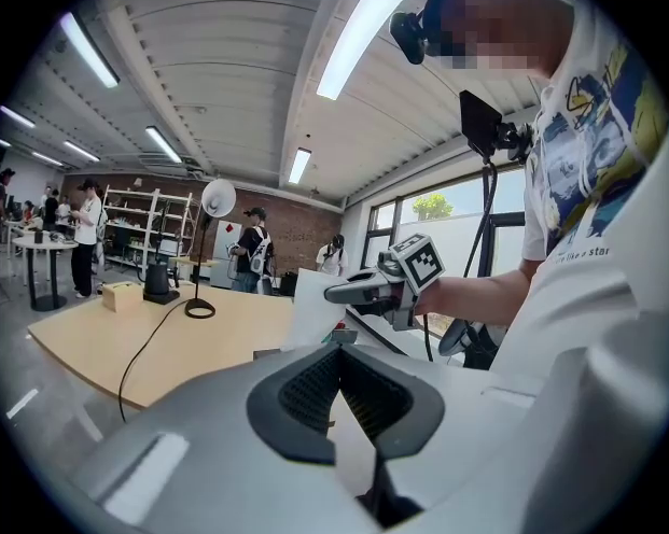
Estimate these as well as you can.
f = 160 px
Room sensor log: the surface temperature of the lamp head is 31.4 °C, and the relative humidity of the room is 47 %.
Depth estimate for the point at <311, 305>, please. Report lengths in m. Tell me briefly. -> Approximately 0.26 meters.
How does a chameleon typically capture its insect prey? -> A chameleon captures insects by rapidly projecting its long, sticky tongue.
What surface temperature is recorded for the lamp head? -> 31.4 °C
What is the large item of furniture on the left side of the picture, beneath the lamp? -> A wooden table
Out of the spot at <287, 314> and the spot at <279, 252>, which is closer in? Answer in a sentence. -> The closer one is the spot at <287, 314>.
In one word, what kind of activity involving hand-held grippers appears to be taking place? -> Demonstration
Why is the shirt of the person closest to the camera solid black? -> The shirt is not solid black; it is white with a colourful print.
